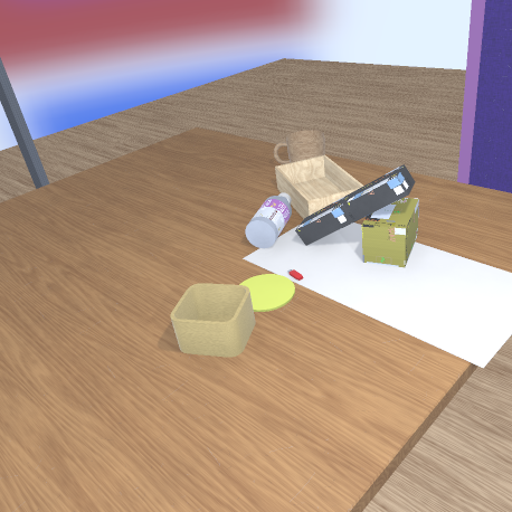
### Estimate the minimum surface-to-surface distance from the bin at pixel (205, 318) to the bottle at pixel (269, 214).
19.9 centimetres

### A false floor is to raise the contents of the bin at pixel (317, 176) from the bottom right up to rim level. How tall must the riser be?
5.0 centimetres

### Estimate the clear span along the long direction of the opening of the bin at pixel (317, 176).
20.1 centimetres

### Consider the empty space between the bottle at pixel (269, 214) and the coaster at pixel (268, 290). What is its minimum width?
8.8 centimetres

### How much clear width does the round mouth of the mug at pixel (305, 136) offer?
9.0 centimetres

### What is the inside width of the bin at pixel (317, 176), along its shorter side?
11.1 centimetres

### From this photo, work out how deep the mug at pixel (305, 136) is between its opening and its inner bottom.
7.7 centimetres

